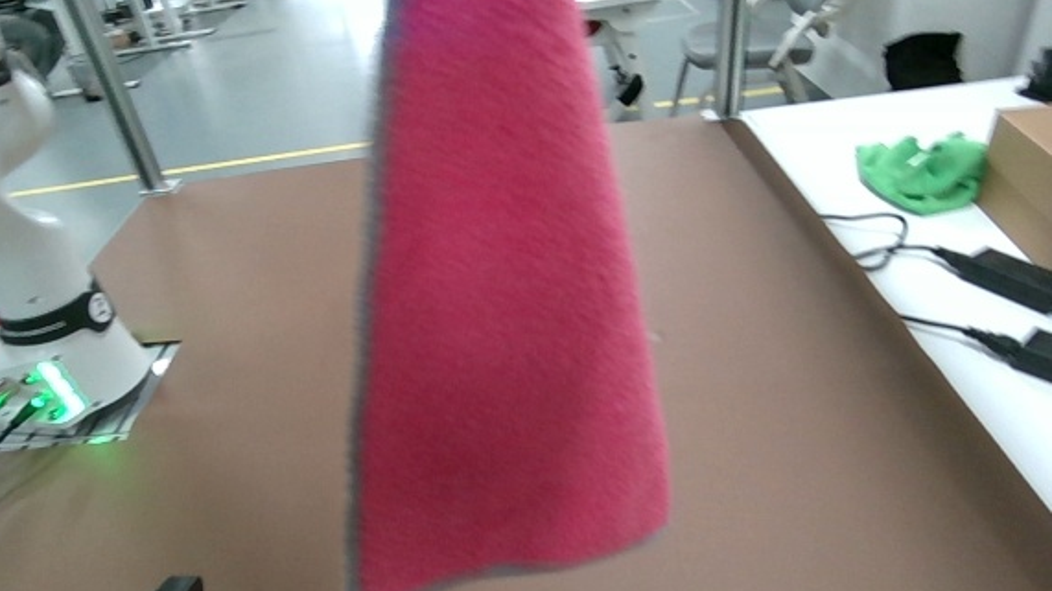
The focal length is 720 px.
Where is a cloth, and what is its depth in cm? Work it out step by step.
Pixel: (509, 448)
Opposite edges: (367, 266), (632, 266)
Span in pixels = 632 - 367 = 265 px
Physical span ~ 5.8 cm
Distance from the camera = focal length * physical span / span in pixels = 720 * 5.8 / 265 = 15.8 cm
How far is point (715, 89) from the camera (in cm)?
133.7
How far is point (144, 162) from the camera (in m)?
1.42
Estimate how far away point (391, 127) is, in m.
0.14
